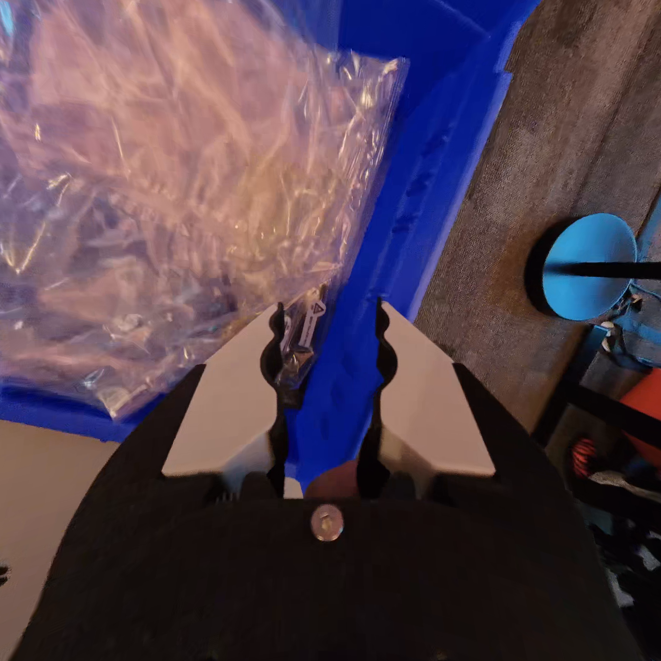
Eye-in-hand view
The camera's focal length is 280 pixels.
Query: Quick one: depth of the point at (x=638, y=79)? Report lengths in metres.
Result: 0.910 metres.
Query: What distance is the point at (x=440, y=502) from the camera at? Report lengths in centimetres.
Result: I'd say 6.3 centimetres.
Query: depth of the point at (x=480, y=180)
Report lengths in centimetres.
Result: Roughly 91.7 centimetres from the viewpoint.
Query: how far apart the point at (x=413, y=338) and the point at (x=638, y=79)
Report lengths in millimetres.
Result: Looks like 1515 millimetres.
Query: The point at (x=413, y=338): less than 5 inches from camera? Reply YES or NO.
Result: YES
